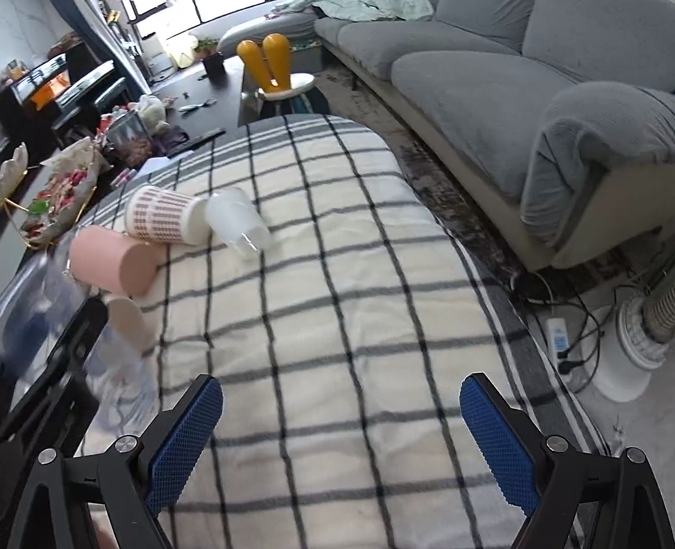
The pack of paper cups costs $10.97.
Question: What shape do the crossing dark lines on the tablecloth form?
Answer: Rectangles, in a grid

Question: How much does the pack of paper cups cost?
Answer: The pack of paper cups costs $10.97.

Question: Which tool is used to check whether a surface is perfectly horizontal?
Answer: A spirit level

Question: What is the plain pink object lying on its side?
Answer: A cup

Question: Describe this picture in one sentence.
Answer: A gripper with blue-padded fingers is over a table covered in a checked cloth, with several cups lying on it and a grey sofa nearby.

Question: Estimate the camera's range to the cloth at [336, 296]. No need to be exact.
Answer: 26 centimeters

